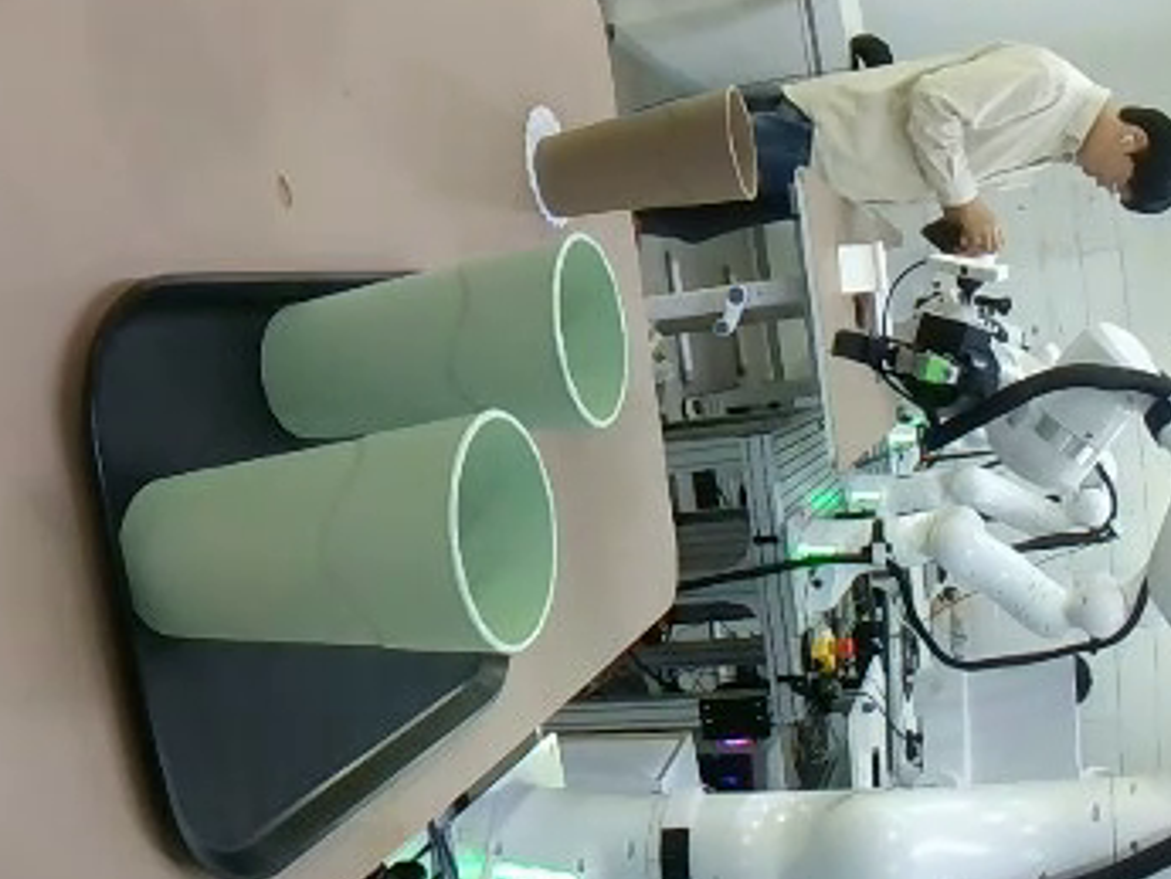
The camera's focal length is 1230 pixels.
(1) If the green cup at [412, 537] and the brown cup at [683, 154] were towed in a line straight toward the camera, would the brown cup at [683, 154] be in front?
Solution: no
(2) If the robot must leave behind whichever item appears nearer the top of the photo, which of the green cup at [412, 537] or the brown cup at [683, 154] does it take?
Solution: the green cup
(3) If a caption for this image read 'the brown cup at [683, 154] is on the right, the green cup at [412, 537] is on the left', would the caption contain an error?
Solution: no
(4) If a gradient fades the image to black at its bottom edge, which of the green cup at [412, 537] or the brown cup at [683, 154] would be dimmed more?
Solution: the green cup
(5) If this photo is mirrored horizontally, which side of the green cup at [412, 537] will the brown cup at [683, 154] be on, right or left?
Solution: left
